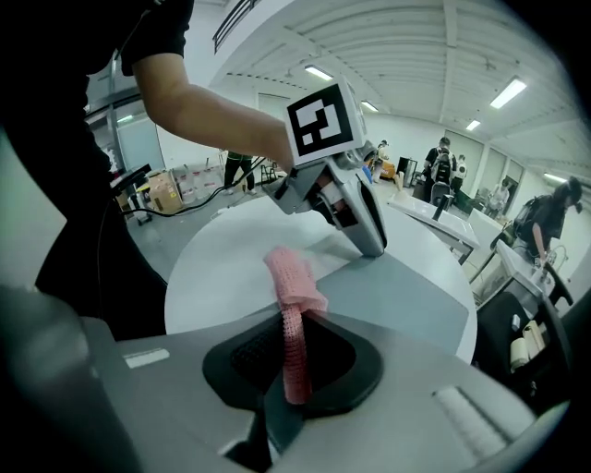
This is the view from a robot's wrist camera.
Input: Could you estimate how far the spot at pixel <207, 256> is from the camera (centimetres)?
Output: Approx. 18 centimetres
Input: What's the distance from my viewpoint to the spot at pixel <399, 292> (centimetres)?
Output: Approx. 12 centimetres
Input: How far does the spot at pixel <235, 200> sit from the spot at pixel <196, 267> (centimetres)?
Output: Approx. 278 centimetres
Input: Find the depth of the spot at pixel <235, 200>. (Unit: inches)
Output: Approx. 103 inches
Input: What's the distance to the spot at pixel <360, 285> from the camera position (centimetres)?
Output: Approx. 13 centimetres
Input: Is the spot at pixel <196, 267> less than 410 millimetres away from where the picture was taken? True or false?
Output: True
